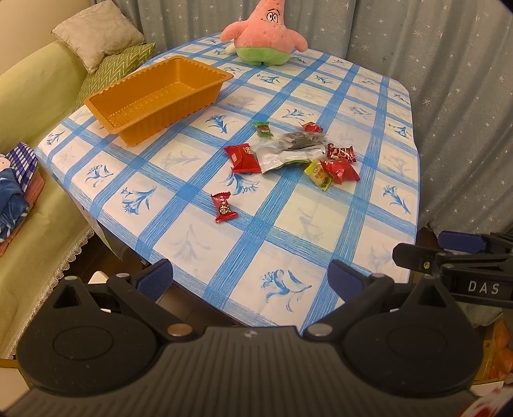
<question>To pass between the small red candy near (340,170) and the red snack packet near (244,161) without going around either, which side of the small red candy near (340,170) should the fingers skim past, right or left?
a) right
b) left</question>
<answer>b</answer>
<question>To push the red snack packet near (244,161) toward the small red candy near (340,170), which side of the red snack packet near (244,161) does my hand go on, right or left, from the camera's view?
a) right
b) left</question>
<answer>b</answer>
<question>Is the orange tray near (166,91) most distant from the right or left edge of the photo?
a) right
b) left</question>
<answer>a</answer>
